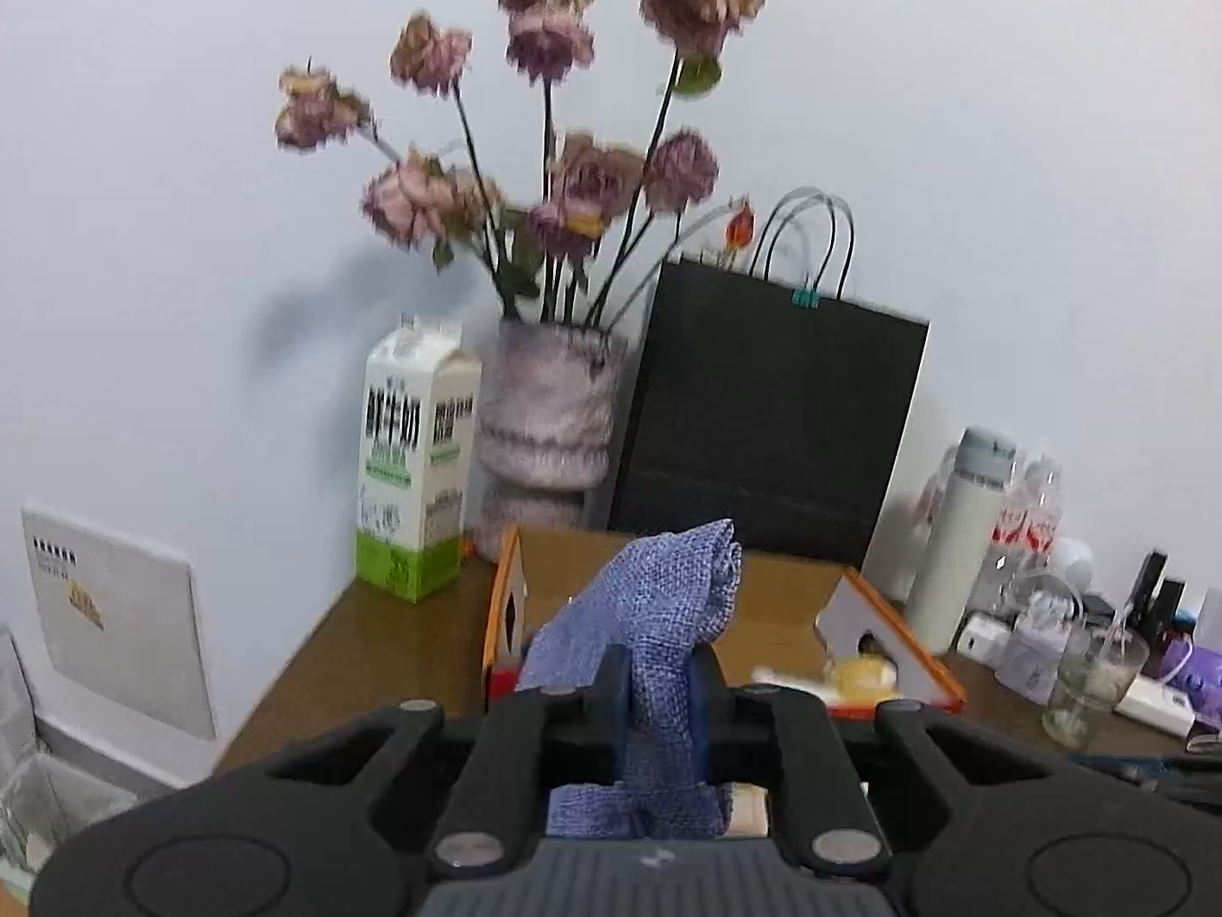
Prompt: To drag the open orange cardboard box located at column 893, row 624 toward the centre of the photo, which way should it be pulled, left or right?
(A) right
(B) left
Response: B

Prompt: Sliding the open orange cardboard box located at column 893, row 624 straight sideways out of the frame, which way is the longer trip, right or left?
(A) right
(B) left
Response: B

